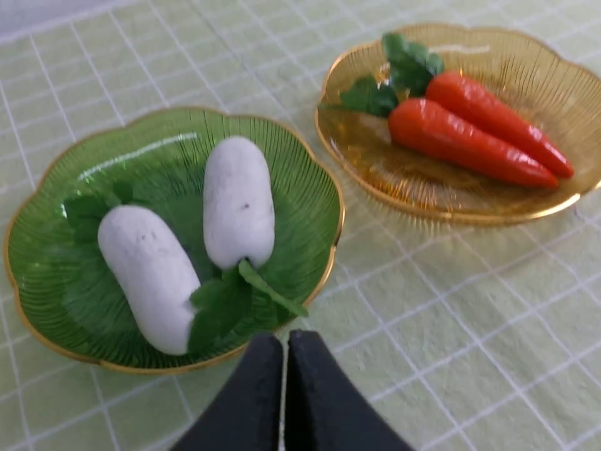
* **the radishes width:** 1.9 in
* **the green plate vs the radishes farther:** The green plate
